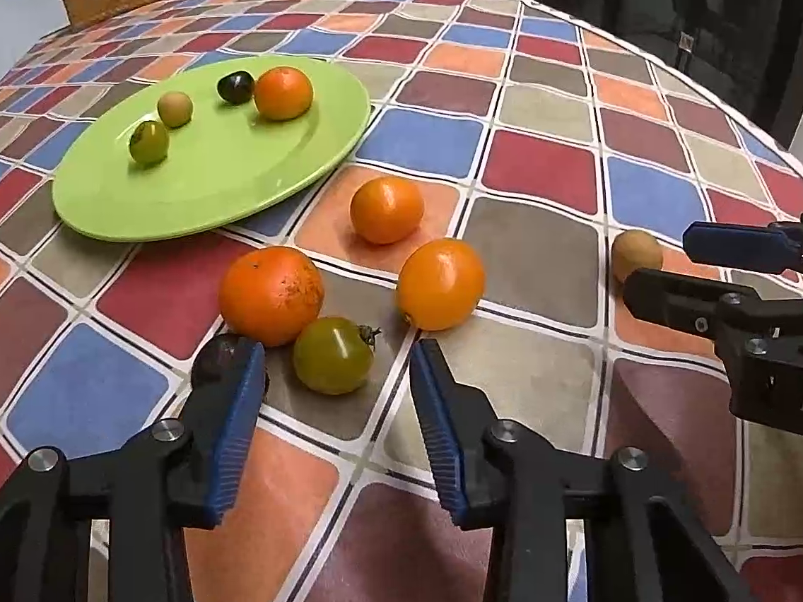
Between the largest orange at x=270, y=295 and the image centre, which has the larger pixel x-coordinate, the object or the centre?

The centre

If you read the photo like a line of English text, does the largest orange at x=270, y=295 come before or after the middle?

Before

